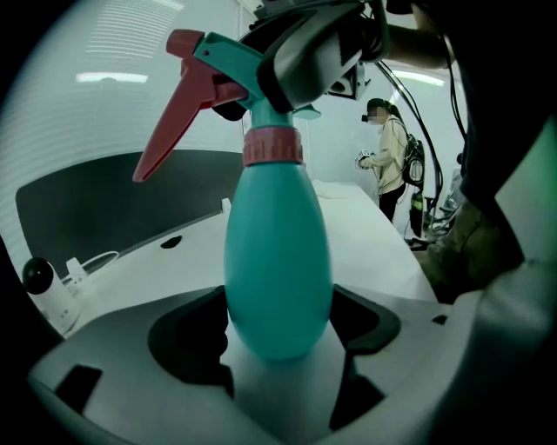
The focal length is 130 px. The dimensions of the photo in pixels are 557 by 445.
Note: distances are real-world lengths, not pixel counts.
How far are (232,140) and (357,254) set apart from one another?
69.5 cm

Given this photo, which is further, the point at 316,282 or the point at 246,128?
the point at 246,128

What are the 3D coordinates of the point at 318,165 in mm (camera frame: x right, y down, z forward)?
(435, -636, 1357)

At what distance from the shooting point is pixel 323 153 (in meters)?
1.295

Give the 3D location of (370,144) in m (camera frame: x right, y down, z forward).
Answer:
(0.993, -0.850, 1.133)

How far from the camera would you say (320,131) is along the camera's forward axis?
1.210 m

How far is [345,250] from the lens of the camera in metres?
0.210

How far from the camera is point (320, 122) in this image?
1.171m

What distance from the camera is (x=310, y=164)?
54.15 inches

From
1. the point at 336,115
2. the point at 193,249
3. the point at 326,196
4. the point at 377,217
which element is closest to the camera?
the point at 193,249

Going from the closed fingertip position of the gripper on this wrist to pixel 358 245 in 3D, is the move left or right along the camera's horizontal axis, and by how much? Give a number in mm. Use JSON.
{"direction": "right", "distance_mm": 138}

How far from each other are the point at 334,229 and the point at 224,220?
1.156 feet

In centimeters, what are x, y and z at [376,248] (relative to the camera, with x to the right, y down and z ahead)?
(17.4, 4.6, 20.1)

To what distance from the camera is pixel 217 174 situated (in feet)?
1.572

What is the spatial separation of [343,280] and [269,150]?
0.547 feet

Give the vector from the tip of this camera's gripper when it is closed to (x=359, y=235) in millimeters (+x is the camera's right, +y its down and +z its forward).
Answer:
(164, -27, 143)

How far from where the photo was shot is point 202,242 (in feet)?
0.955

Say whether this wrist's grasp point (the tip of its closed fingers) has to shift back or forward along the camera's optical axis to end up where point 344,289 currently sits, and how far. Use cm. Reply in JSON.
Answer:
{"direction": "back", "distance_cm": 4.4}

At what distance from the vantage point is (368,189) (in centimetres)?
128.8

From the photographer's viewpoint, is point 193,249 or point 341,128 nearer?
point 193,249

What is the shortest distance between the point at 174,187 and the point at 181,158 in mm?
97

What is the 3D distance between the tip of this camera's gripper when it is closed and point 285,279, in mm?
61

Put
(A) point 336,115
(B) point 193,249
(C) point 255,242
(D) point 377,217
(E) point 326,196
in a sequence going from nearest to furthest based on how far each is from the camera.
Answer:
1. (C) point 255,242
2. (B) point 193,249
3. (D) point 377,217
4. (E) point 326,196
5. (A) point 336,115

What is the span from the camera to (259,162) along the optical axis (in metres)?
0.061

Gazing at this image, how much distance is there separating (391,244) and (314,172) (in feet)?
4.439

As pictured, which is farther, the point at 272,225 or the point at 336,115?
the point at 336,115

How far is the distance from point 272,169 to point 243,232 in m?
0.033
